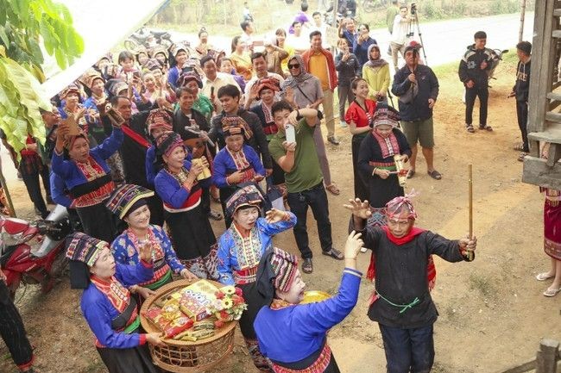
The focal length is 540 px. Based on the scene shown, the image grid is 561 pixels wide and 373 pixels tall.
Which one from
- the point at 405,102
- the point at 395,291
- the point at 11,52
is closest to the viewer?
the point at 11,52

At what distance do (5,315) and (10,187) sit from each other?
583 centimetres

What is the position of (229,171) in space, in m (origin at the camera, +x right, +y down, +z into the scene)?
(-0.60, -0.17, 6.35)

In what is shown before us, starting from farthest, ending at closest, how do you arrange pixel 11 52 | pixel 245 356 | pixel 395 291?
pixel 245 356 > pixel 395 291 > pixel 11 52

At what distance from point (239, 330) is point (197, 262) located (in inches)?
36.0

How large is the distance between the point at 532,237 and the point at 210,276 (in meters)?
4.29

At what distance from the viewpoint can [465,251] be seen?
13.1 ft

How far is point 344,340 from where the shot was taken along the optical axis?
5617 millimetres

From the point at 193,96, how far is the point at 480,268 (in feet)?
14.2

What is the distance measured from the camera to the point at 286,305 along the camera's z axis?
3.60 metres

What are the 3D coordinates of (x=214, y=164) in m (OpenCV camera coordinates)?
(-0.78, -0.25, 6.36)

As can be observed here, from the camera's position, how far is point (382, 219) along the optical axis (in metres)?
6.52

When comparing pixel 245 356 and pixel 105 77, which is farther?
pixel 105 77

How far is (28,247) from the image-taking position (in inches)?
251

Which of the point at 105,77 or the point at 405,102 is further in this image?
the point at 105,77

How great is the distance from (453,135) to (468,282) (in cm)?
519

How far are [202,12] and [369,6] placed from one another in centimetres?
849

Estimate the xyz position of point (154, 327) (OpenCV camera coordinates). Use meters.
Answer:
(-0.96, 1.08, 4.13)

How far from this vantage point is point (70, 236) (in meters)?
4.33

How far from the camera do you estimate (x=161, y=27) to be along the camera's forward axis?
86.8 ft

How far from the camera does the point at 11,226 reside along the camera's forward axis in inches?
250

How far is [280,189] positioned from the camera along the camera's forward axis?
7.43m

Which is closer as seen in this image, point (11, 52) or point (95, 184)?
point (11, 52)
